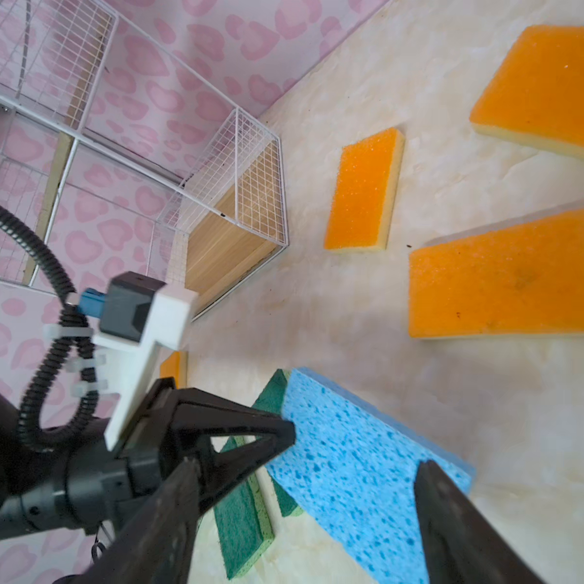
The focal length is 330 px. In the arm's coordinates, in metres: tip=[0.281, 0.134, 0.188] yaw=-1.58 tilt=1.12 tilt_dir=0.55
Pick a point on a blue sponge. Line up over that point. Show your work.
Blue sponge: pixel (347, 471)
Spot straight below the gripper: (511, 458)
Error right in the picture ≈ -0.065 m
Error up in the picture ≈ -0.006 m
Picture right, in the arm's axes = (cos(yaw), sin(yaw)) = (cos(-1.58), sin(-1.58)) = (-0.009, -1.000)
Picture up, in the arm's axes = (-sin(yaw), cos(yaw)) = (1.000, -0.009)
Move = error right * picture right + error up * picture up = -0.065 * (-0.009, -1.000) + (-0.006) * (1.000, -0.009) = (-0.005, 0.065) m
Target = tip + move = (0.281, 0.134) + (-0.005, 0.065) = (0.276, 0.199) m
Length of the move = sqrt((-0.005)^2 + 0.065^2) = 0.065 m
Lined up already (within 0.02 m)? 0.065 >= 0.02, so no
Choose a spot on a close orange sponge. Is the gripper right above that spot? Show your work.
Close orange sponge: pixel (370, 161)
Spot straight below the gripper: (511, 458)
Error right in the picture ≈ -0.062 m
Error up in the picture ≈ 0.254 m
Picture right, in the arm's axes = (cos(yaw), sin(yaw)) = (cos(-1.58), sin(-1.58)) = (-0.009, -1.000)
Picture up, in the arm's axes = (-sin(yaw), cos(yaw)) = (1.000, -0.009)
Move = error right * picture right + error up * picture up = -0.062 * (-0.009, -1.000) + 0.254 * (1.000, -0.009) = (0.255, 0.060) m
Target = tip + move = (0.281, 0.134) + (0.255, 0.060) = (0.536, 0.194) m
Length of the move = sqrt(0.255^2 + 0.060^2) = 0.262 m
Lined up (within 0.02 m)? 0.262 >= 0.02, so no
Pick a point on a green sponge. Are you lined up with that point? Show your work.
Green sponge: pixel (244, 526)
Spot straight below the gripper: (511, 458)
Error right in the picture ≈ -0.261 m
Error up in the picture ≈ -0.065 m
Picture right, in the arm's axes = (cos(yaw), sin(yaw)) = (cos(-1.58), sin(-1.58)) = (-0.009, -1.000)
Picture up, in the arm's axes = (-sin(yaw), cos(yaw)) = (1.000, -0.009)
Move = error right * picture right + error up * picture up = -0.261 * (-0.009, -1.000) + (-0.065) * (1.000, -0.009) = (-0.063, 0.262) m
Target = tip + move = (0.281, 0.134) + (-0.063, 0.262) = (0.218, 0.396) m
Length of the move = sqrt((-0.063)^2 + 0.262^2) = 0.269 m
Lined up (within 0.02 m)? 0.269 >= 0.02, so no
